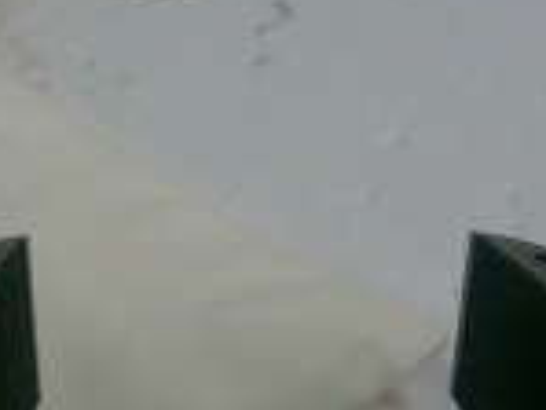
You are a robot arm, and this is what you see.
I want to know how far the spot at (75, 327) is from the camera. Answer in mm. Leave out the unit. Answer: 140
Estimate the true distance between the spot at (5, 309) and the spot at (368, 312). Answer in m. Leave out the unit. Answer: 0.077
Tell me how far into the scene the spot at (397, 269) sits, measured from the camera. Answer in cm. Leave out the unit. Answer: 15.8
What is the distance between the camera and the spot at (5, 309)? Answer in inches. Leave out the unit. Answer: 3.4
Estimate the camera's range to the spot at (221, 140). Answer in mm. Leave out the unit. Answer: 183
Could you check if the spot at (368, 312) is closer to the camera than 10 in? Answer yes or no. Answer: yes
